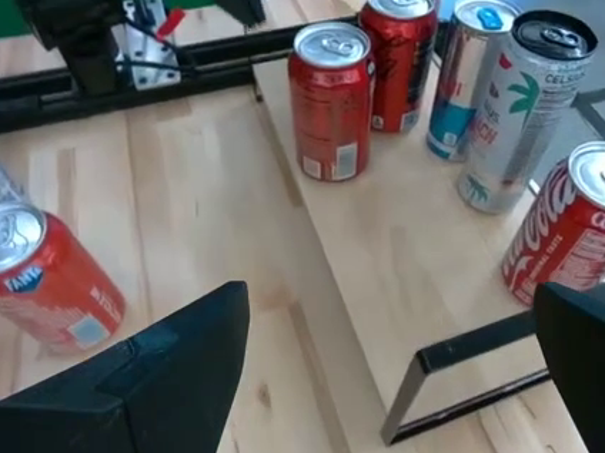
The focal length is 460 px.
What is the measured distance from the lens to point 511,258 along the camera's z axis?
0.321m

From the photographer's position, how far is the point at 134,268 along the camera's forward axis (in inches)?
16.90

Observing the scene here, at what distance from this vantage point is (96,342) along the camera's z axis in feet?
1.241

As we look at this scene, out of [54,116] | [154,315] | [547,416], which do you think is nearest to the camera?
[547,416]

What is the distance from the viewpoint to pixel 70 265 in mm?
321

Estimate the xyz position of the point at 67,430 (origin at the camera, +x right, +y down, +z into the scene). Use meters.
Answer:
(-0.024, 0.022, 0.052)

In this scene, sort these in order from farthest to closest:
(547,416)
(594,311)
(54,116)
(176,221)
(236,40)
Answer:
(236,40), (54,116), (176,221), (547,416), (594,311)

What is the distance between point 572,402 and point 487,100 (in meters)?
0.270

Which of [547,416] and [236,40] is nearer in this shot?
[547,416]

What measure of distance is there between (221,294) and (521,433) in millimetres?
315

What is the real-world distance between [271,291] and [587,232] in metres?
0.251

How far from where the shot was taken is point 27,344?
0.394 meters

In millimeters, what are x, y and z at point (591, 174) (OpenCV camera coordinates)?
(165, -30, 247)

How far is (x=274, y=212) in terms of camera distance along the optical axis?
0.454 meters

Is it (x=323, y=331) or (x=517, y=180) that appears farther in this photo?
(x=323, y=331)

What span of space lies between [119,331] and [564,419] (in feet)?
1.158

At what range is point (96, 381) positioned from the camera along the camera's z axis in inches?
2.60

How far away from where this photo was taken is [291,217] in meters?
0.450

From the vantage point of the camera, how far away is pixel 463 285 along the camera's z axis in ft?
1.130

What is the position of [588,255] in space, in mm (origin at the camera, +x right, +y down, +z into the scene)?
(170, 17, 257)

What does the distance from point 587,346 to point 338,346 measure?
11.86 inches

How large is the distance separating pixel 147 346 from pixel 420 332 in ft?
0.917
